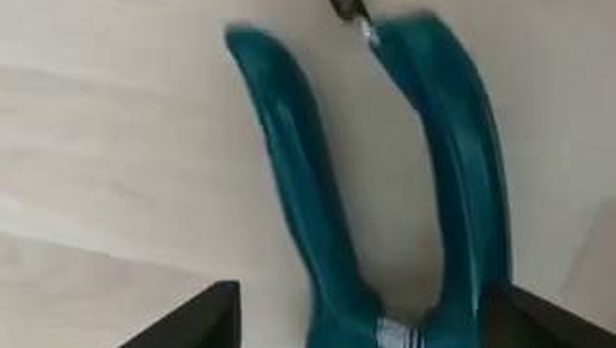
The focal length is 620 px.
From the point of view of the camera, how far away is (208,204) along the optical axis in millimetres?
160

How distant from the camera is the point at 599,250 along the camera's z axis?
0.157m

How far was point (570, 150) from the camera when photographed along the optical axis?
0.145 meters

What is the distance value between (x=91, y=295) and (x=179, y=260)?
0.031 meters

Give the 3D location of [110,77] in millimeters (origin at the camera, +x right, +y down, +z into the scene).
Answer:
(-47, -23, 146)

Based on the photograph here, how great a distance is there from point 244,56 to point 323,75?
20mm

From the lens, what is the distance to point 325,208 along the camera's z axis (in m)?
0.144

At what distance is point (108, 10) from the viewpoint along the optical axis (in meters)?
0.139

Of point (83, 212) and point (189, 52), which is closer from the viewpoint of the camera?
point (189, 52)

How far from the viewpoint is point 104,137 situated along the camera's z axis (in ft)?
0.502

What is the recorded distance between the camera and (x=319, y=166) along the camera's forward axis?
141 mm

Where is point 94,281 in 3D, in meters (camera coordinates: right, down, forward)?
(-0.061, 0.031, 0.175)

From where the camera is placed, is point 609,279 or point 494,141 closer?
point 494,141

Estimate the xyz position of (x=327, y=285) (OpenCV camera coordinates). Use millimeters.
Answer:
(5, 27, 151)

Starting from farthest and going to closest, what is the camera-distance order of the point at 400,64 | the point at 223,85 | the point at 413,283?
the point at 413,283 → the point at 223,85 → the point at 400,64

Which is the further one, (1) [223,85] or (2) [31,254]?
(2) [31,254]

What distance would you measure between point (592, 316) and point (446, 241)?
0.190 feet

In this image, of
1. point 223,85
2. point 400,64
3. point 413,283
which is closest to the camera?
point 400,64

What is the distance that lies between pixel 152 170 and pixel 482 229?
8.1cm

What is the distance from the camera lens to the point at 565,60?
0.136 m

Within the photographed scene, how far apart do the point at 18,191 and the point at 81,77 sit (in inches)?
1.55

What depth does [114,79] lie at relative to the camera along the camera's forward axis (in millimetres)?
146

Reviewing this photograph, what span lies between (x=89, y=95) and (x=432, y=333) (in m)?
0.102
